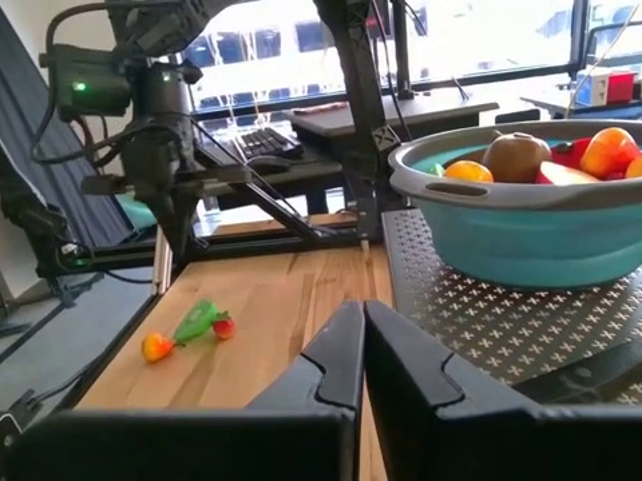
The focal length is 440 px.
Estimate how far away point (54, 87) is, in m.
0.429
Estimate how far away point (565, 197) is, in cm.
20.1
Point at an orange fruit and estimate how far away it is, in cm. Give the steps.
Location: (466, 171)
Endpoints: (448, 167), (491, 174)
Size in the image = √((491 - 448)² + (174 - 167)²) = 44 px
Physical size ≈ 2.4 cm
Depth = focal length × physical size / size in the image = 440 × 2.4 / 44 = 24.0 cm
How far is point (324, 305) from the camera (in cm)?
55.6
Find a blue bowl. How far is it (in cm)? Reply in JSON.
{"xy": [524, 235], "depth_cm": 23.4}
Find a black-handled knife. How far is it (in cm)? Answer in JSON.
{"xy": [595, 378], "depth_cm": 18.2}
